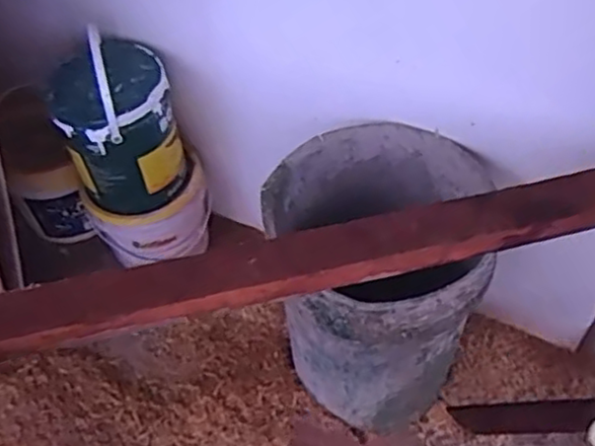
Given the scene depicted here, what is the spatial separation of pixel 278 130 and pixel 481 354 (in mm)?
550

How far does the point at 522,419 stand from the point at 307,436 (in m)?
0.539

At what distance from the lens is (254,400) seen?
1.102 metres

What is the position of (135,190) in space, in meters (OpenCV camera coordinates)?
(-0.242, -0.048, 1.065)

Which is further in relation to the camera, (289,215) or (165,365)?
(165,365)

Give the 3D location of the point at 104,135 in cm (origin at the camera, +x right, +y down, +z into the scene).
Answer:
(-26.5, -12.0, 97.8)

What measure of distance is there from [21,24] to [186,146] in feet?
1.052

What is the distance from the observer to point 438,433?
107.3 centimetres

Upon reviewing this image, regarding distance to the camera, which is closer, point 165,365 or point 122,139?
point 122,139

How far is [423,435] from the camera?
107.2cm

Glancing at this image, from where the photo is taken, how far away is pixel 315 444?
1.785 feet

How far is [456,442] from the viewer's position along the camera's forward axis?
1.063 metres

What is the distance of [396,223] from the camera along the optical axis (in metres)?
0.688

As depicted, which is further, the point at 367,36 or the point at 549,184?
the point at 367,36

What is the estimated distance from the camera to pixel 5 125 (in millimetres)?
1259

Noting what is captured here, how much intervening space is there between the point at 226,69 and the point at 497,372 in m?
0.692

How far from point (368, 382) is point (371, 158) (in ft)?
1.026

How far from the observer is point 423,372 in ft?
3.106

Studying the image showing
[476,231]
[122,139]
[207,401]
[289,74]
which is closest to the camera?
[476,231]

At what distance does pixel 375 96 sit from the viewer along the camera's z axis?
127.7 cm

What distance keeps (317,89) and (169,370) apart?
21.89 inches

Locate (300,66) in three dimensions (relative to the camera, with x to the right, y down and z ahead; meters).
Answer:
(0.006, -0.276, 1.228)

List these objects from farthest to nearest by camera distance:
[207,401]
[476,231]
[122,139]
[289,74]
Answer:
1. [289,74]
2. [207,401]
3. [122,139]
4. [476,231]
